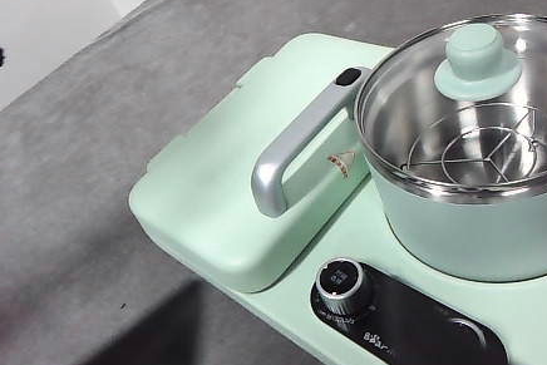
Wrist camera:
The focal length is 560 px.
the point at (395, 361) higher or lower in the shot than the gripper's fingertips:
Lower
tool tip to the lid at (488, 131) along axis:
25.9 centimeters
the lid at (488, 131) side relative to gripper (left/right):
Right
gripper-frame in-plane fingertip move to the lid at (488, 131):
13.3 centimeters to the right / 4.7 centimeters down
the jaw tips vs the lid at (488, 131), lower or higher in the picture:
Lower
